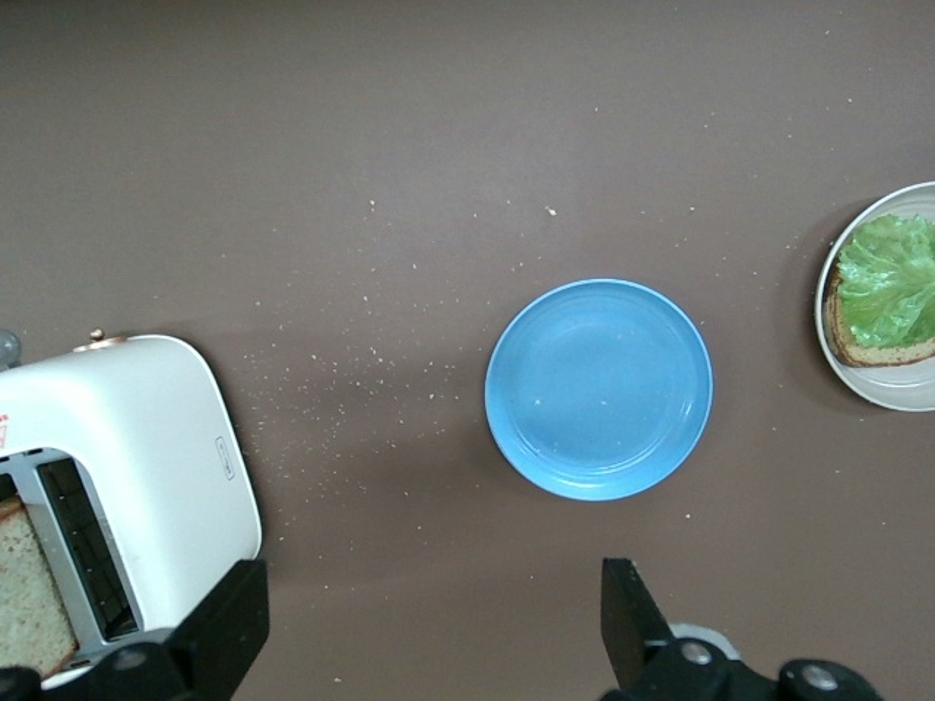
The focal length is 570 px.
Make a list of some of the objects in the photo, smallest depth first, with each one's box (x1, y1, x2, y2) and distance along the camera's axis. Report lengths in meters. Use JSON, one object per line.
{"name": "bread slice", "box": [0, 497, 77, 678], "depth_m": 0.353}
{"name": "white toaster", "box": [0, 336, 262, 686], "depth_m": 0.359}
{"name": "green lettuce leaf", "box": [837, 215, 935, 348], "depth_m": 0.464}
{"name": "bread slice", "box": [823, 266, 935, 368], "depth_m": 0.486}
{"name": "white plate", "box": [815, 183, 935, 412], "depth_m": 0.509}
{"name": "blue plate", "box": [485, 279, 713, 501], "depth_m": 0.509}

